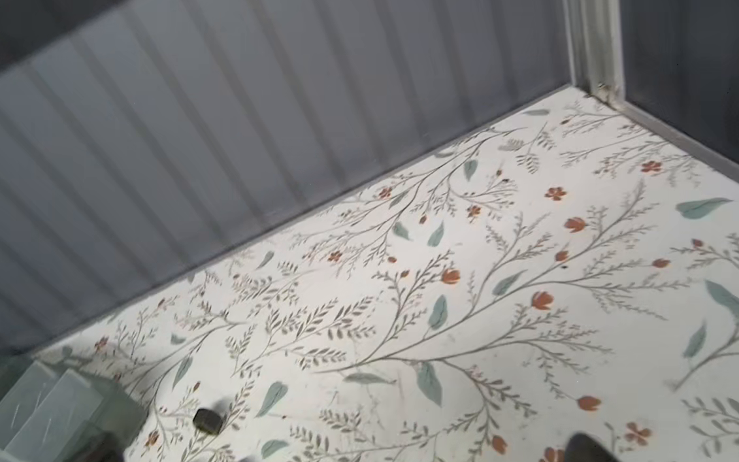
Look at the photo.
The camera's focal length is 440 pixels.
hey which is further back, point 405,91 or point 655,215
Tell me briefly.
It would be point 405,91.
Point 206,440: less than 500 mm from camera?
Yes.
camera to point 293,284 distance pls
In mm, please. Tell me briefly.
It's about 447 mm away.
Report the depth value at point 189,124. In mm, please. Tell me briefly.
Roughly 467 mm.
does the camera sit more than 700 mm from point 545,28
No.
